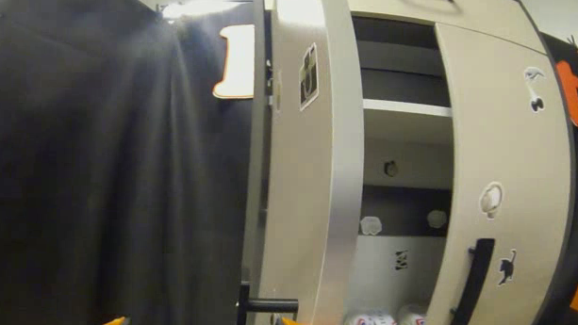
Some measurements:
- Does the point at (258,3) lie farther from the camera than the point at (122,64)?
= no
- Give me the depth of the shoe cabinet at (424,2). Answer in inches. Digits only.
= 15
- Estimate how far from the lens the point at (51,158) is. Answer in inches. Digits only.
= 18
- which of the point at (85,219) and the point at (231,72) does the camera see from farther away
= point at (231,72)
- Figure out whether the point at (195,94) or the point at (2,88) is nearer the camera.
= point at (2,88)
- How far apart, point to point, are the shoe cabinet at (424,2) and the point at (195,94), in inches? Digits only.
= 27
